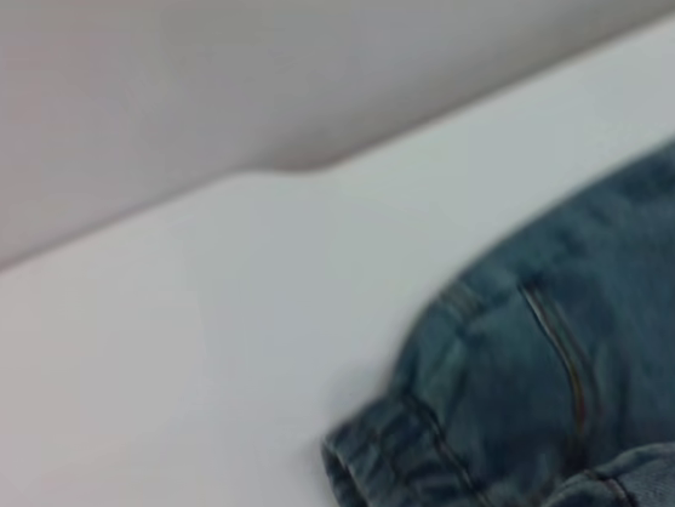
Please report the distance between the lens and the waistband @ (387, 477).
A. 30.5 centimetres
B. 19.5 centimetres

A

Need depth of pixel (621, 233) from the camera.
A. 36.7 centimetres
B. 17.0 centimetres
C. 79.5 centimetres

A

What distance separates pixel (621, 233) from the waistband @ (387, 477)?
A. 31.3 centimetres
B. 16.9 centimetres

B

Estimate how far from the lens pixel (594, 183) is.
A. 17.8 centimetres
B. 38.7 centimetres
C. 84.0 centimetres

B

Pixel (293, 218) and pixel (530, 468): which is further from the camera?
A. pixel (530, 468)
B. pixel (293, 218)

B

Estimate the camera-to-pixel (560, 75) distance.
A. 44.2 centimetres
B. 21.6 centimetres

A

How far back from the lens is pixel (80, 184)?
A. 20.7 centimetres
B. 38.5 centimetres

B

